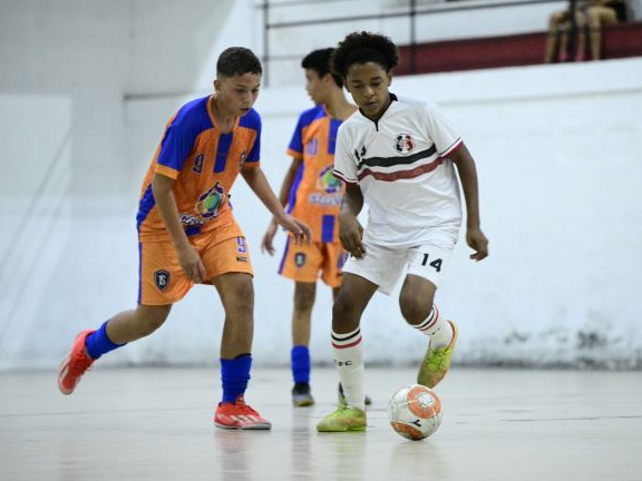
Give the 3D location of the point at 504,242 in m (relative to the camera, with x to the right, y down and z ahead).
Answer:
(1.78, 0.02, 23.06)

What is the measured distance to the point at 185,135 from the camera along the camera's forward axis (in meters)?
11.6

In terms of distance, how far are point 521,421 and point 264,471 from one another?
4.21m

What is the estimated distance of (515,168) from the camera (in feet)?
75.3

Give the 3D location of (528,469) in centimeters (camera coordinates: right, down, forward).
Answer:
(70, 78, 806)

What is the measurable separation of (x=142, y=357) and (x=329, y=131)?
1078cm

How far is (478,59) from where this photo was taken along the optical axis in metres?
25.8

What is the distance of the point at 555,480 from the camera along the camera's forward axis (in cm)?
748

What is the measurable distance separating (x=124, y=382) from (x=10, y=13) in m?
6.26

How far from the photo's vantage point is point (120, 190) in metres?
26.3

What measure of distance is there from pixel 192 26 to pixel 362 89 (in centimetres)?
1488

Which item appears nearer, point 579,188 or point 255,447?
point 255,447

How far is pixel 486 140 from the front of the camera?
2322 cm

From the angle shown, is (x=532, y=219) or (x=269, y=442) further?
(x=532, y=219)

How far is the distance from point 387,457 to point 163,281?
3714 mm

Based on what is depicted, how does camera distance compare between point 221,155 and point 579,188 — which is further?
point 579,188

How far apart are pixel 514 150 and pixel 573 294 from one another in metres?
1.57

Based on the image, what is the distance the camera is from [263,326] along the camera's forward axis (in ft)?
82.8

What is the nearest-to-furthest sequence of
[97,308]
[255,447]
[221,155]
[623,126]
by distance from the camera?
[255,447] → [221,155] → [623,126] → [97,308]

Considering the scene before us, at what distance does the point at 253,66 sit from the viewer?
38.1 feet

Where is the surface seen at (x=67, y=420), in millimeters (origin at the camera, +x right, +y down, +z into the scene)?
(-1392, 988, 13063)

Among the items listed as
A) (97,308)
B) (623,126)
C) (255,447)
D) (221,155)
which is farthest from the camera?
(97,308)

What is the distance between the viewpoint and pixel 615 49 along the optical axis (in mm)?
23874
